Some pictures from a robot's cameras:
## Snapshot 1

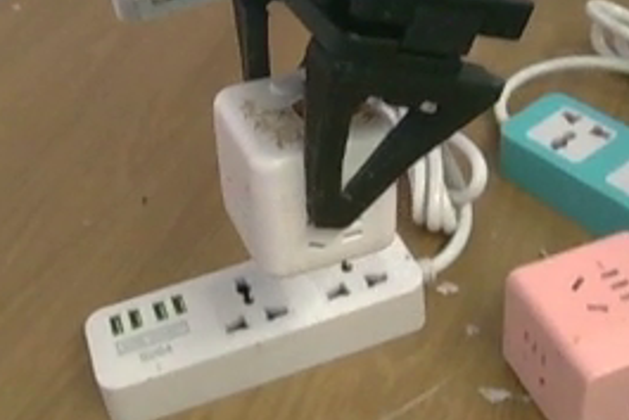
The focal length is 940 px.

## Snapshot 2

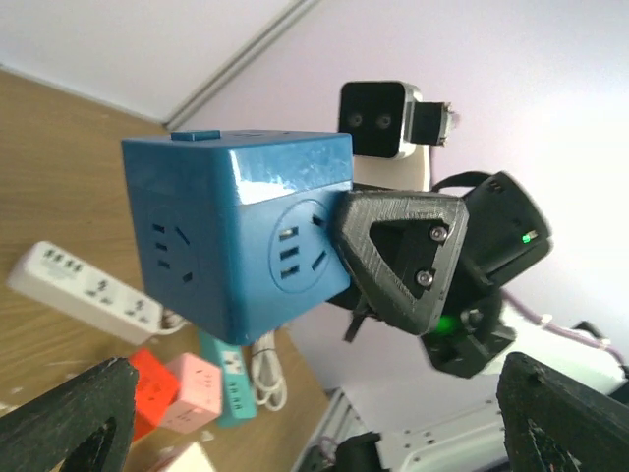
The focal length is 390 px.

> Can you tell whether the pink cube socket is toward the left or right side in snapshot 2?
left
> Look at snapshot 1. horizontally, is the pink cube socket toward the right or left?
right
